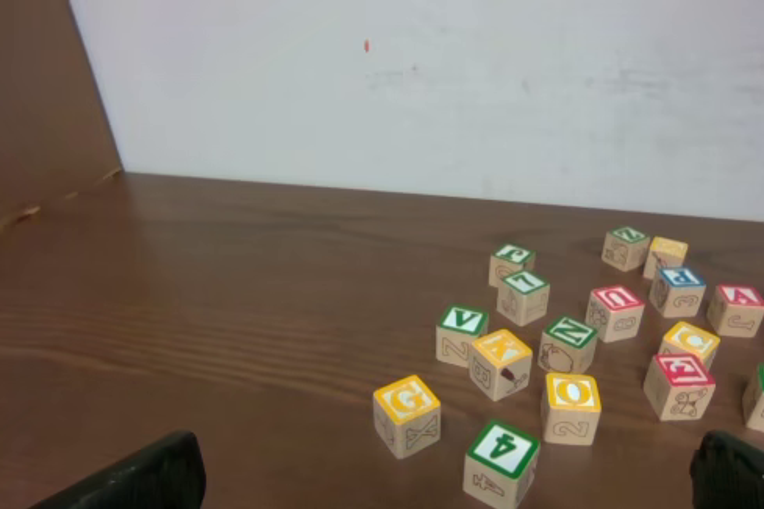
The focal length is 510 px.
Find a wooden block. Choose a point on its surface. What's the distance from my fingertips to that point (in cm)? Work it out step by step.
Where the fingertips would meet: at (439, 461), depth ≈ 9.5 cm
Wooden block: at (500, 458), depth ≈ 25.9 cm
Forward = object depth − fingertip depth = 25.9 − 9.5 = 16.4 cm
Right of the fingertips ≈ 3.0 cm
Down from the fingertips ≈ 5.7 cm
Straight-line distance = √(forward² + right² + down²) = √(16.4² + 3.0² + 5.7²) = 17.6 cm
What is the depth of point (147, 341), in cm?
37.8
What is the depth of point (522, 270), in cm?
41.5
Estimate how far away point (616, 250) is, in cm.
47.7
